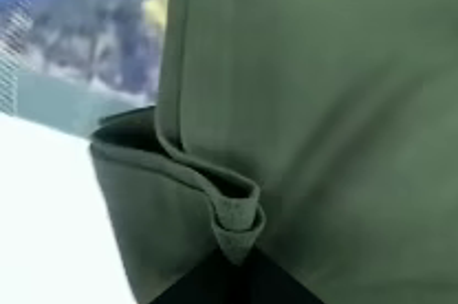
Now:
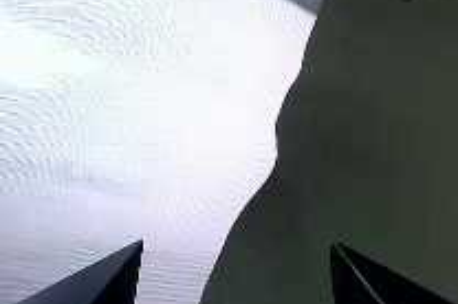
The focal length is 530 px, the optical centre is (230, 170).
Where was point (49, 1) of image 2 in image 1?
out of view
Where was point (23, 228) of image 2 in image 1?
out of view
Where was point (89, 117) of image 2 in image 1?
out of view
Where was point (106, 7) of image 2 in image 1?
out of view
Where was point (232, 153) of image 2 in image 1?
out of view
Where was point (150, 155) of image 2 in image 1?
out of view
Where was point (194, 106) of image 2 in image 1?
out of view
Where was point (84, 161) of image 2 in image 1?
out of view
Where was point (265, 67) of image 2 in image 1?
out of view
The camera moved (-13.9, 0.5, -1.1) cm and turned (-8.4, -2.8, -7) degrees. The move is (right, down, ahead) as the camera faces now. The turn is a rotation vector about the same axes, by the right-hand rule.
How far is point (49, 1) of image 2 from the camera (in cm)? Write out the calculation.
In image 1: out of view, so can't triangulate
Depth by eye ~ 24.3 cm
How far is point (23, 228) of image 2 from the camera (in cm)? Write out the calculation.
In image 1: out of view, so can't triangulate
Depth by eye ~ 27.2 cm
